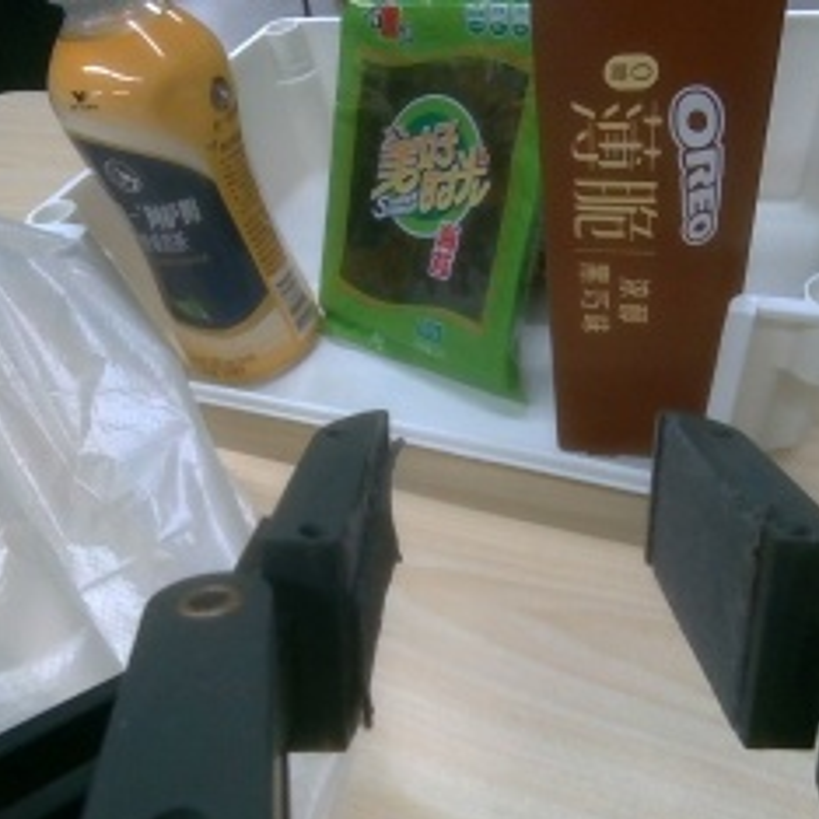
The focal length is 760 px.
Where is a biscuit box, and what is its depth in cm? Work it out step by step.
Location: (649, 211)
Endpoints: (547, 227), (750, 227)
Size in the image = 750 - 547 = 203 px
Real size ≈ 5.1 cm
Distance from the camera = focal length · real size / size in the image = 760 · 5.1 / 203 = 19.1 cm
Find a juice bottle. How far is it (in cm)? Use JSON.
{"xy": [169, 194], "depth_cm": 26.3}
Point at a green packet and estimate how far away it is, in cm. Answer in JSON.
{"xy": [439, 194], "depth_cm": 28.2}
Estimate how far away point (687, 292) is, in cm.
20.8
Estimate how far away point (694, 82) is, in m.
0.17
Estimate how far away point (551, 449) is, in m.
0.28
